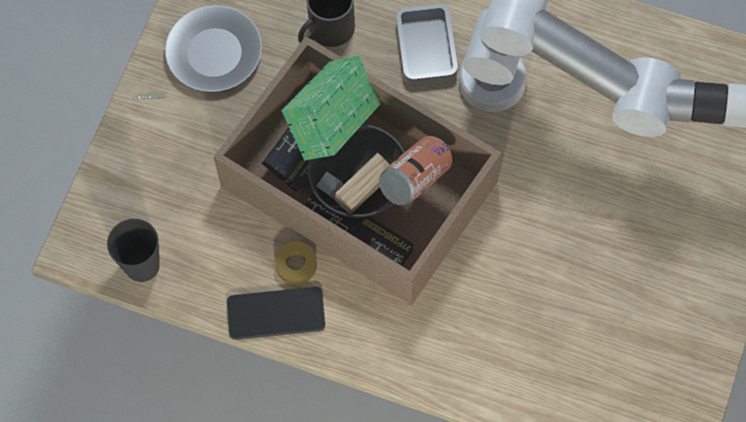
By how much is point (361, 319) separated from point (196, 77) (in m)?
0.515

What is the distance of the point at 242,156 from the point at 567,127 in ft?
1.797

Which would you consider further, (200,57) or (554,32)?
(200,57)

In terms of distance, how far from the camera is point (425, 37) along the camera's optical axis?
2.960m

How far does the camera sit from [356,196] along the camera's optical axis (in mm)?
2736

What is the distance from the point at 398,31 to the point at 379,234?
0.380 metres

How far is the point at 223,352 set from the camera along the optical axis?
3.432 metres

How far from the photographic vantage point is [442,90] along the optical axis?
2.926m

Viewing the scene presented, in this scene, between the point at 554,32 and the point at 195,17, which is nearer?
the point at 554,32

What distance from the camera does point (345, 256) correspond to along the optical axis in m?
2.774

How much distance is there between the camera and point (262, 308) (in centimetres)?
277.6

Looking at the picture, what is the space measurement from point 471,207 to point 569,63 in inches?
11.29

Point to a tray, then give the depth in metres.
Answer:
(427, 45), 2.955 metres

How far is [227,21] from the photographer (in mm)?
2970

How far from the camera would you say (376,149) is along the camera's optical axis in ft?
9.279

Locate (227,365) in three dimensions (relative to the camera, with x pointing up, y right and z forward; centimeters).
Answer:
(-30.7, -28.9, 342.1)

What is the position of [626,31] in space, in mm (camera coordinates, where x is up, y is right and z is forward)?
(309, 436, 2961)

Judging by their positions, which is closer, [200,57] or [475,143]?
[475,143]
